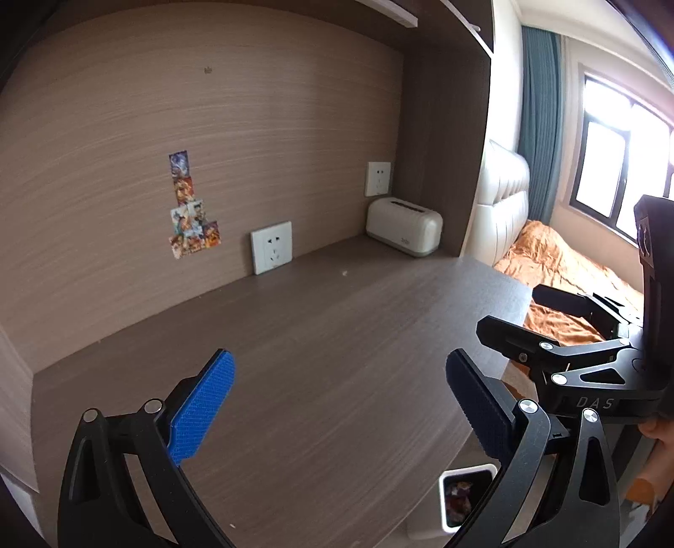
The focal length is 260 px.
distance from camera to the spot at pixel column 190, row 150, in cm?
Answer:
29.0 cm.
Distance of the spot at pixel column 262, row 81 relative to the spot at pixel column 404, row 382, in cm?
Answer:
47.6 cm.
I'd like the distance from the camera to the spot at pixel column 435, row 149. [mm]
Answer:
518 mm.
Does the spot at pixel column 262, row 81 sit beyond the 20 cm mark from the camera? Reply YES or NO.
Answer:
YES.
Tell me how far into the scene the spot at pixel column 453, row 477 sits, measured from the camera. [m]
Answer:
0.558 m.
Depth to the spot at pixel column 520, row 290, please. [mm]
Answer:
476 mm.
